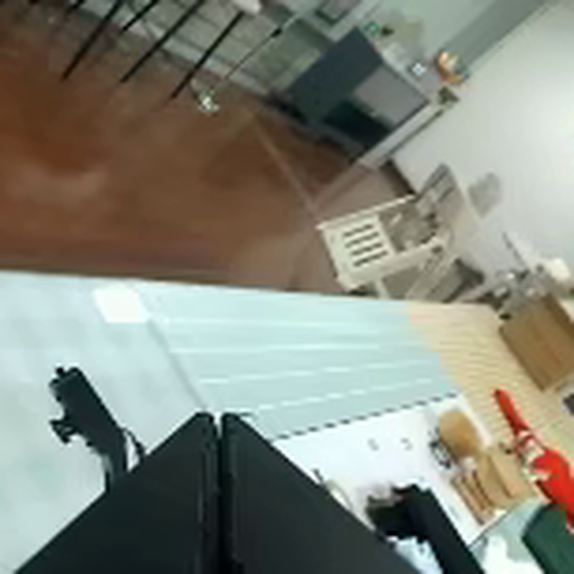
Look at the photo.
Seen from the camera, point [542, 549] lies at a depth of 168.4cm.
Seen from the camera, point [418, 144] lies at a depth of 656.0cm.
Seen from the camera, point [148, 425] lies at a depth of 95.0cm.
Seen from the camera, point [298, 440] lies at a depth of 121.6cm.
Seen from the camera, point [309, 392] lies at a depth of 134.8cm.
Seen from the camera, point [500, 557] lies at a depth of 153.4cm.
